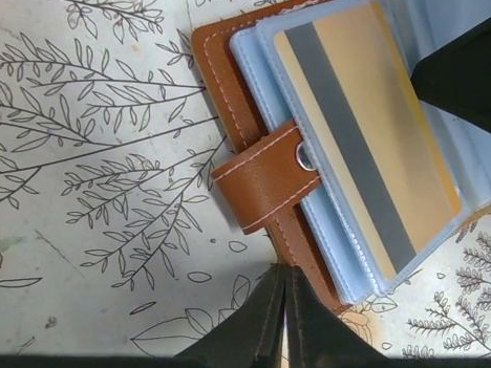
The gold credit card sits 0.144 m from the camera.
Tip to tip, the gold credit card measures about 0.084 m.
